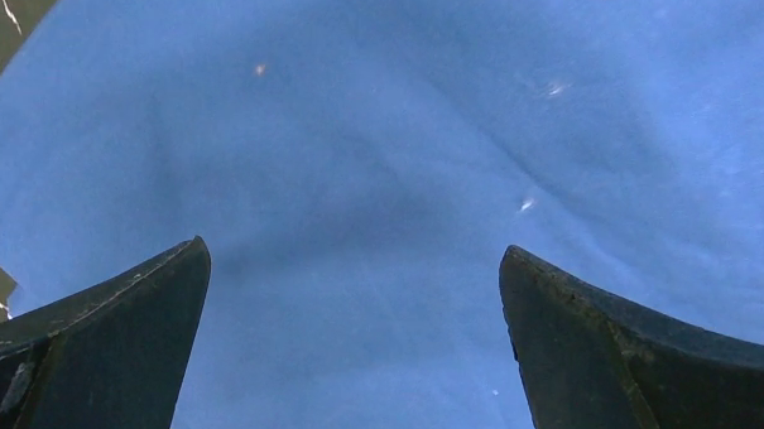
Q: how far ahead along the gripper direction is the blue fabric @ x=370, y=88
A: 6.7 centimeters
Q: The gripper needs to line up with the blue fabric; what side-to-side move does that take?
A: right 0.6 centimeters
